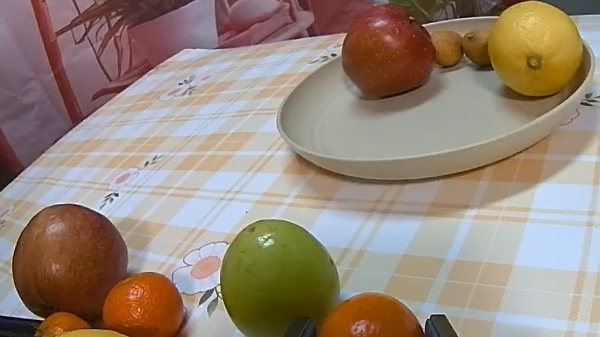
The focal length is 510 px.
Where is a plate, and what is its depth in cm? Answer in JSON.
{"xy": [463, 121], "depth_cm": 29.0}
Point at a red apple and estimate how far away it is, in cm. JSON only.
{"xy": [388, 56], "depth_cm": 31.0}
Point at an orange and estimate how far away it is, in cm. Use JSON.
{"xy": [145, 305], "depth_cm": 20.2}
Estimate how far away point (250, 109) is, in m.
0.413
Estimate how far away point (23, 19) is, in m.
0.580
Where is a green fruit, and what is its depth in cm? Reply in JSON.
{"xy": [278, 275], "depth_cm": 17.2}
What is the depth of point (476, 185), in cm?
24.7
